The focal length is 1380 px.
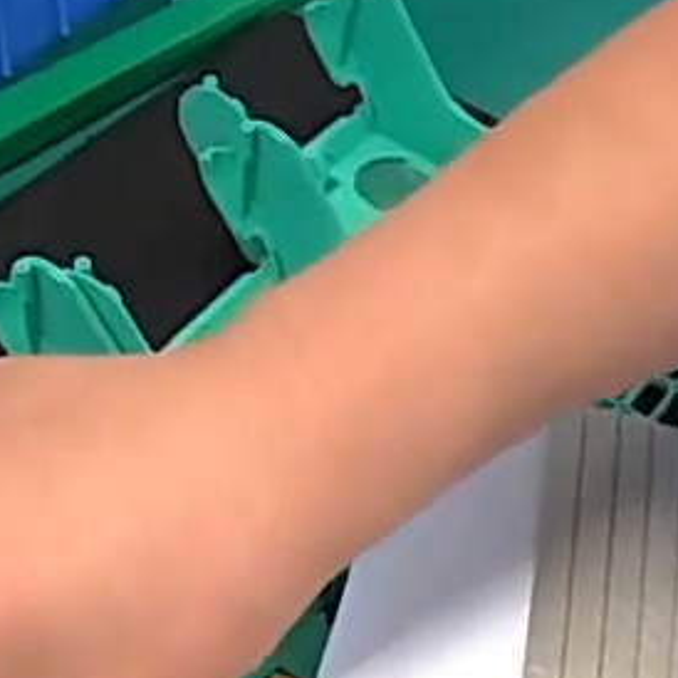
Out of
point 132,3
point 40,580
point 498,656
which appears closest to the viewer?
point 40,580

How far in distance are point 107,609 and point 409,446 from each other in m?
0.063

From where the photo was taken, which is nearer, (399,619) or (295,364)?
(295,364)

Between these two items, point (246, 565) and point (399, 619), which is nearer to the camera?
point (246, 565)

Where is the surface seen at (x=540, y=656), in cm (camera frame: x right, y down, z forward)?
(4.4, 7.0, 31.1)

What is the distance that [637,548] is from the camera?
336 mm

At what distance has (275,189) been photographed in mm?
393

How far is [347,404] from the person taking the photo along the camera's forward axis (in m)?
0.254

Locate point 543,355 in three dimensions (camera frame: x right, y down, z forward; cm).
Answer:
(3.8, 0.3, 26.2)

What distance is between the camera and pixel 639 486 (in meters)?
0.345

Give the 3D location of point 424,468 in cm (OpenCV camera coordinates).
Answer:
(1.6, 2.4, 26.3)

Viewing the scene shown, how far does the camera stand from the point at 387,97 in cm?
45.4

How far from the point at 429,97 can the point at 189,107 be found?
8.7 cm

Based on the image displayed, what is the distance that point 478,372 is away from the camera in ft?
0.851

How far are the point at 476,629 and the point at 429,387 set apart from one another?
8.1 cm

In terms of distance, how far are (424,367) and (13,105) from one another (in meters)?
0.251

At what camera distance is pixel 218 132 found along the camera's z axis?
0.391 m

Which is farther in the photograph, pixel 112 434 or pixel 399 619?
pixel 399 619

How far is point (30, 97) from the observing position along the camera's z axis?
1.511 ft

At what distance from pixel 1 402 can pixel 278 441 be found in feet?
0.194

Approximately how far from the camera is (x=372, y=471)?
259 millimetres

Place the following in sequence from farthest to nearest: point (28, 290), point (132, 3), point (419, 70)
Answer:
point (132, 3) > point (419, 70) > point (28, 290)

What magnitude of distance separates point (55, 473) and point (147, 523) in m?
0.019
